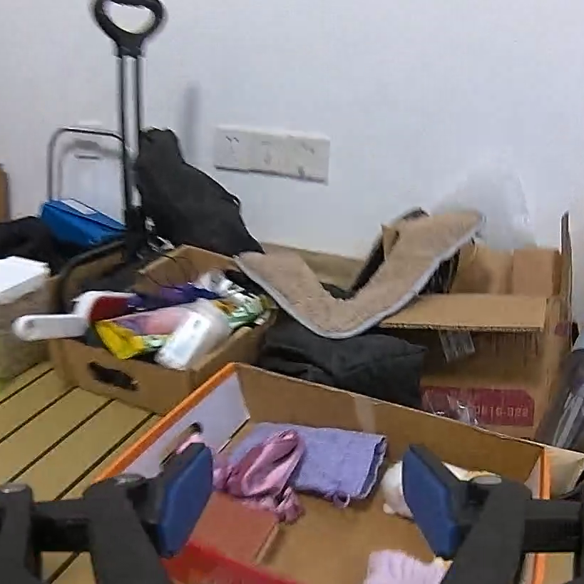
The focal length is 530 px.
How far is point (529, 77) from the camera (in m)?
0.803
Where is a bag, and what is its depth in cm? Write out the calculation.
Position in the image: (190, 209)
Edges: (157, 235), (214, 179)
Size in pixels = √((214 − 157)² + (235 − 179)²) = 80 px
Real size ≈ 14.2 cm
Distance from the camera = focal length × real size ÷ size in pixels = 530 × 14.2 ÷ 80 = 94.1 cm
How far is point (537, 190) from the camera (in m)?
0.878
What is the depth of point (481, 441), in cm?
46.5
